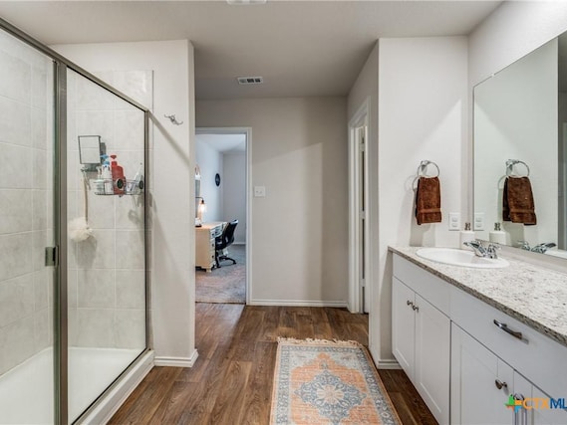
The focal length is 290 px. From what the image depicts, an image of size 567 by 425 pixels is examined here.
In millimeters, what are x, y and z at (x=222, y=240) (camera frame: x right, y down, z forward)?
(-1113, 507, 5197)

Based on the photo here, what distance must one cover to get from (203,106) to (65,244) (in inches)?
93.9

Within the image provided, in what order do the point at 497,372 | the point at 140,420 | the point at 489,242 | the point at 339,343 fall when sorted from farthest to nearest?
the point at 339,343, the point at 489,242, the point at 140,420, the point at 497,372

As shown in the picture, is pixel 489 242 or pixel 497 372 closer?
pixel 497 372

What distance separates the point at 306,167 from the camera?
328cm

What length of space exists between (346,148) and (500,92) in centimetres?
155

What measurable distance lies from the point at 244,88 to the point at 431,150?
1.89 m

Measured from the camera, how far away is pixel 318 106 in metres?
3.26

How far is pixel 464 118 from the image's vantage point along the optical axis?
2.07 meters

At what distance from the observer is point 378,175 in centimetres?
211

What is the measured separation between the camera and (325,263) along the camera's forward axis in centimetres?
329

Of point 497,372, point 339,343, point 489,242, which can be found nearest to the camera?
point 497,372

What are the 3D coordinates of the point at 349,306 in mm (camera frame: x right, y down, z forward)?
(712, 1025, 3196)

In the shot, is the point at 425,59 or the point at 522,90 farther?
the point at 425,59

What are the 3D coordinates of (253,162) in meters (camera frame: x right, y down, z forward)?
(-0.35, -0.57, 3.28)

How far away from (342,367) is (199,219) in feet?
12.9

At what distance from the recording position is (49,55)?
1282mm

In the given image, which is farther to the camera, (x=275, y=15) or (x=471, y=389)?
(x=275, y=15)

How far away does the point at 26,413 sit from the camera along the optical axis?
54.6 inches

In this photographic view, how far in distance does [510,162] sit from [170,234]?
2.20 meters

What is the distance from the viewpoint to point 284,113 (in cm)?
326

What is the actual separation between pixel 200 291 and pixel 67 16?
308 cm

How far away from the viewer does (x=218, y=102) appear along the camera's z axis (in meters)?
3.29
